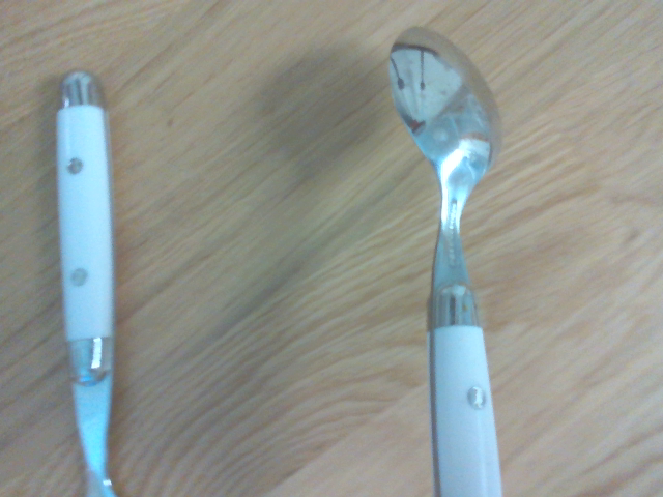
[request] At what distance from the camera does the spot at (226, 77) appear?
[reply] 223 millimetres.
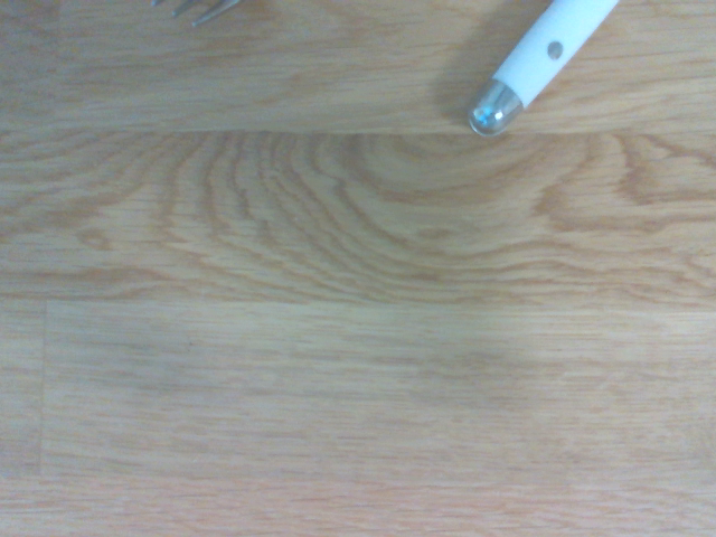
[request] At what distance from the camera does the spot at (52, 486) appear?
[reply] 202 millimetres.
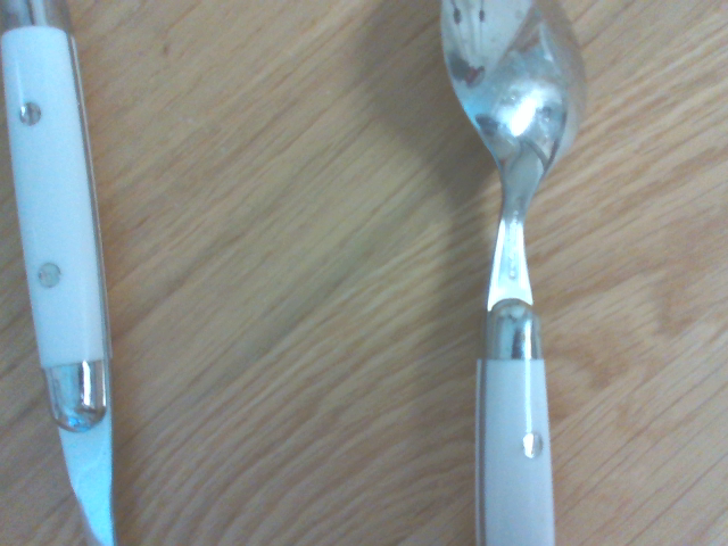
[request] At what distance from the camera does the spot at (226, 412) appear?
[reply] 159 millimetres.
